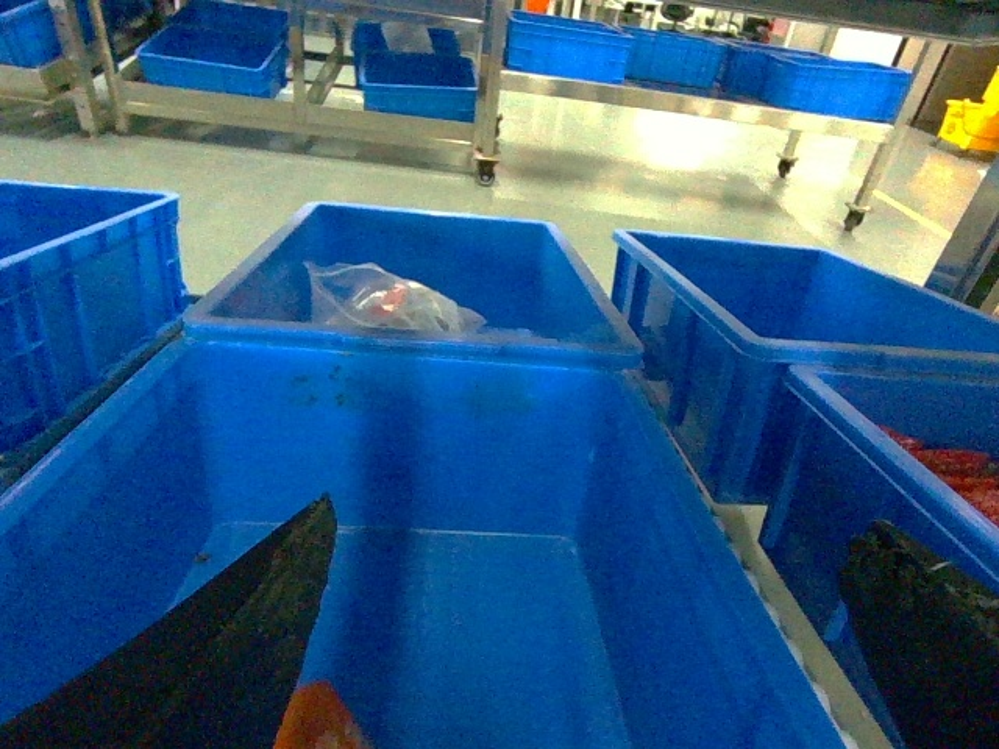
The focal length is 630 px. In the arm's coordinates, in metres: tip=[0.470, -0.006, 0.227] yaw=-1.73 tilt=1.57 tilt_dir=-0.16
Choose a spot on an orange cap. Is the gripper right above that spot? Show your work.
Orange cap: pixel (320, 723)
Where the gripper would land: below the image
Error right in the image ≈ -0.084 m
Error up in the image ≈ 0.124 m
Image right, in the arm's axes = (cos(yaw), sin(yaw)) = (cos(-1.73), sin(-1.73)) = (-0.159, -0.987)
Image up, in the arm's axes = (-sin(yaw), cos(yaw)) = (0.987, -0.159)
Move = error right · image right + error up · image up = -0.084 · (-0.159, -0.987) + 0.124 · (0.987, -0.159) = (0.136, 0.063) m
New position = tip + move = (0.470, -0.006) + (0.136, 0.063) = (0.606, 0.057) m
Length of the move = √(0.136² + 0.063²) = 0.150 m
Lined up (within 0.02 m)? 0.150 ≥ 0.02, so no
